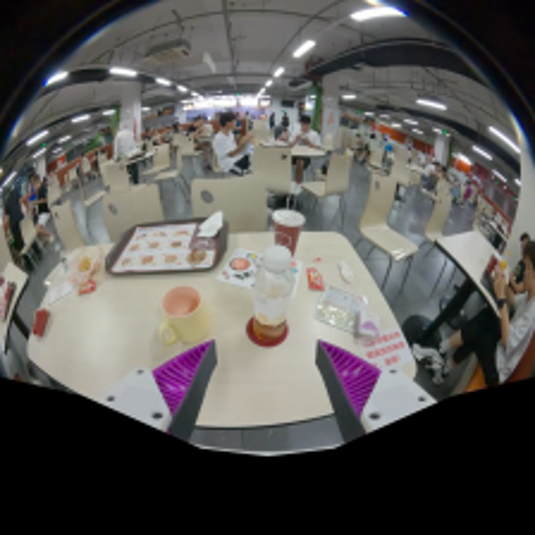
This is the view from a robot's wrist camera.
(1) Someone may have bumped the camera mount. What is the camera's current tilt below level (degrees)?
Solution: roughly 41°
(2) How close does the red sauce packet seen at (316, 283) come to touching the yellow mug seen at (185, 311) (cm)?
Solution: roughly 27 cm
